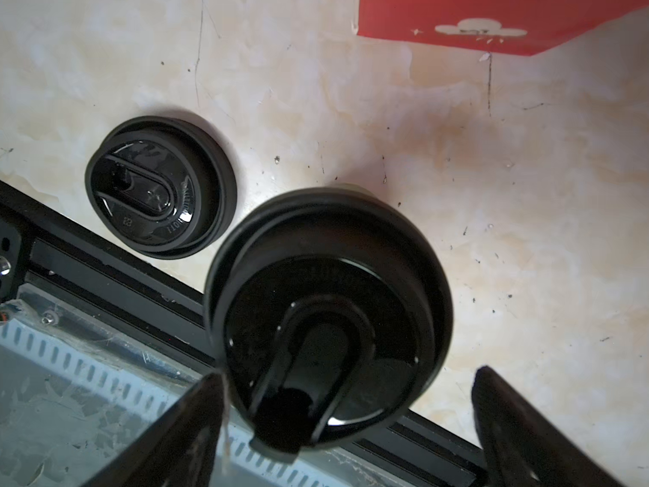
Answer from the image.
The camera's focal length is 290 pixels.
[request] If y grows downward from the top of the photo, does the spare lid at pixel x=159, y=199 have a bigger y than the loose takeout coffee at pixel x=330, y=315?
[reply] No.
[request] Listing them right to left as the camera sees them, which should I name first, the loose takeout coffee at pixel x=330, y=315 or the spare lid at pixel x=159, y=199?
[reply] The loose takeout coffee.
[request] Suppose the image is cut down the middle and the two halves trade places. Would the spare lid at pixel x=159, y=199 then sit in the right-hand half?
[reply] Yes.
